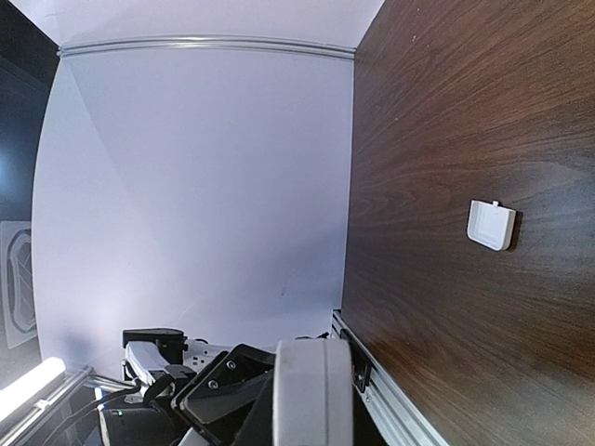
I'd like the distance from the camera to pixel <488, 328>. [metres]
0.24m
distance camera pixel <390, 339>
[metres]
0.46m
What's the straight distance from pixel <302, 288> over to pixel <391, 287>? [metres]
0.37m
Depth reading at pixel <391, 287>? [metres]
0.48m
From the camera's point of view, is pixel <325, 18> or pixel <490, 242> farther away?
pixel <325, 18>
